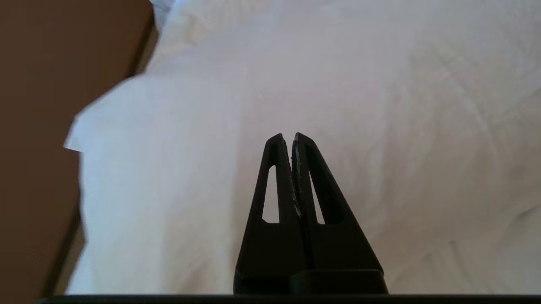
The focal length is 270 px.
Please identify which of point [15, 261] and point [300, 97] is nearest the camera. Answer: The nearer one is point [300, 97].
Please identify which of point [429, 287] and point [509, 37] is nearest the camera. Answer: The nearer one is point [509, 37].
Give the depth of point [485, 108] relative to the camera. Answer: Its depth is about 20.1 centimeters.
Depth reading at point [352, 166]? Answer: Estimated at 19.5 centimeters.
Depth to point [430, 52], please. Answer: Estimated at 21.1 centimeters.
